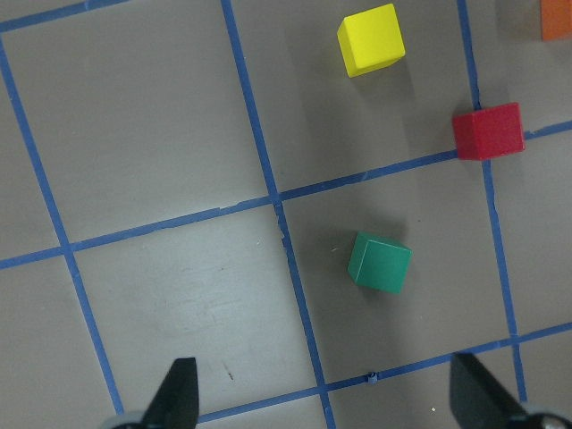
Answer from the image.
the red block at (487, 133) left-right relation to gripper	Right.
the green cube at (378, 265) distance along gripper axis	27 cm.
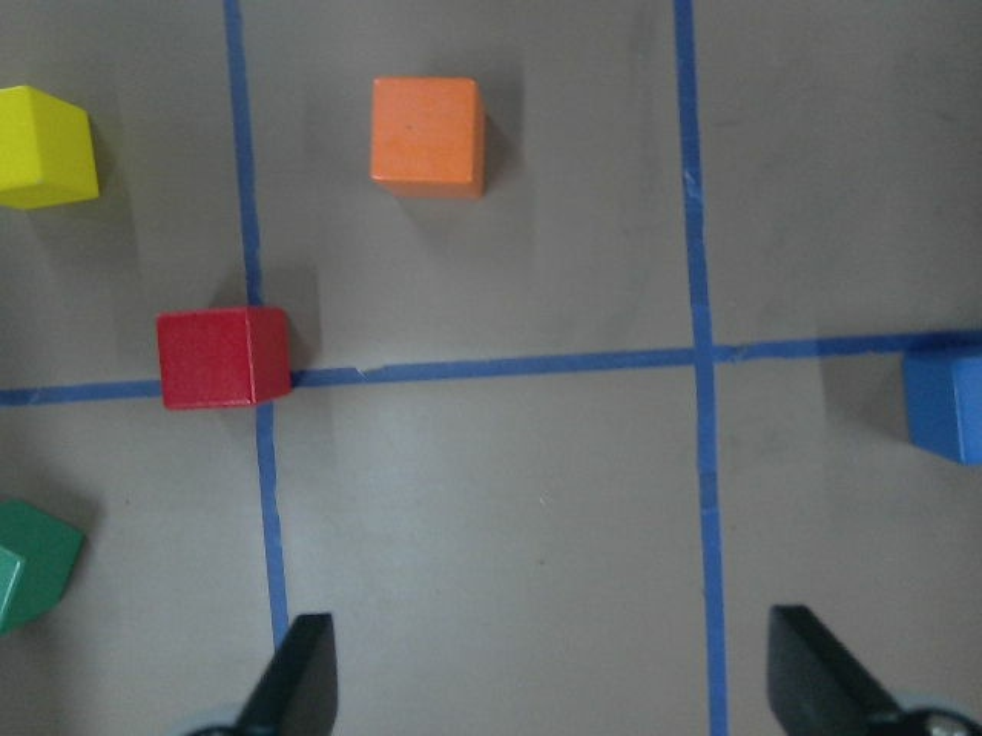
the red block at (223, 356) left-right relation to gripper	Left.
the red block at (223, 356) distance along gripper axis	20 cm.
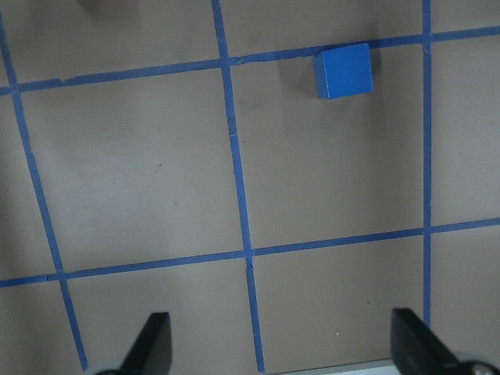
the blue block left-right relation to gripper	Right.
the blue block distance along gripper axis	23 cm.
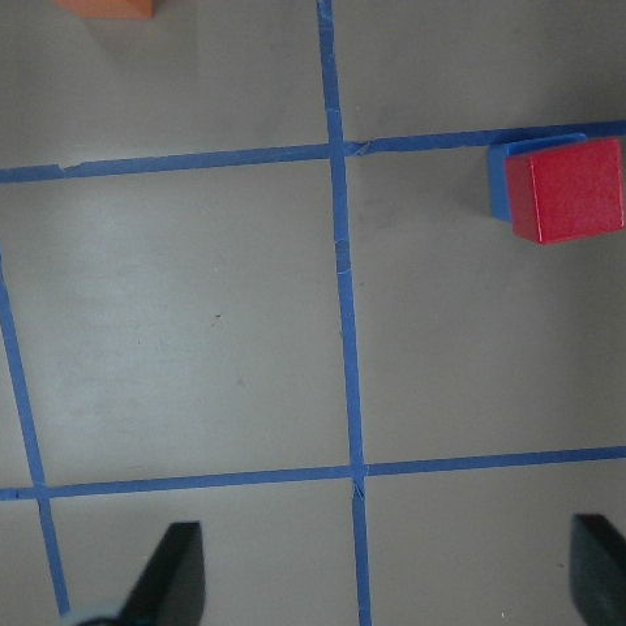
the blue block at (496, 159) left-right relation to gripper	Right.
the red block at (565, 188) distance along gripper axis	18 cm.
